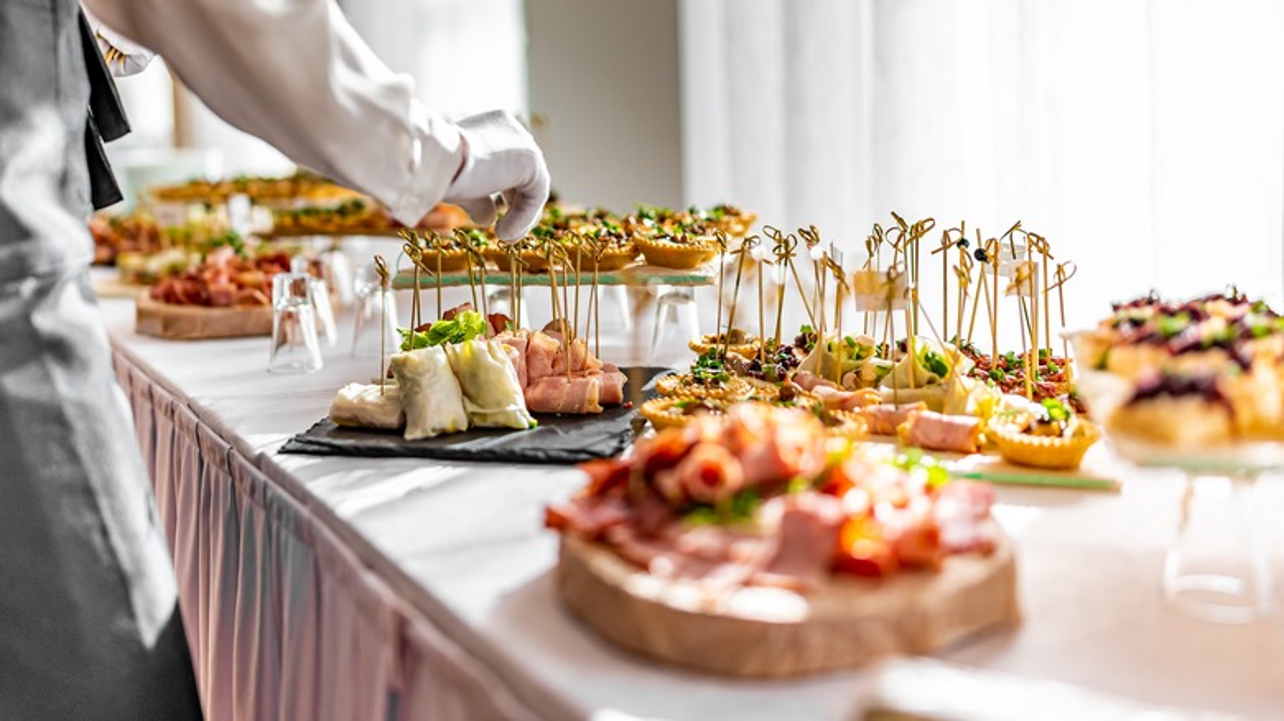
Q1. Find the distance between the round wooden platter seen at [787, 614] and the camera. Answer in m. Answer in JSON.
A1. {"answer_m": 1.25}

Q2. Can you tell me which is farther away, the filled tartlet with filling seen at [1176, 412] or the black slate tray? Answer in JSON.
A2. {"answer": "black slate tray"}

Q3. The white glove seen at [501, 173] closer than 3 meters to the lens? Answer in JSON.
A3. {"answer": true}

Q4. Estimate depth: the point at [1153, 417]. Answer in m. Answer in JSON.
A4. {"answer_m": 1.31}

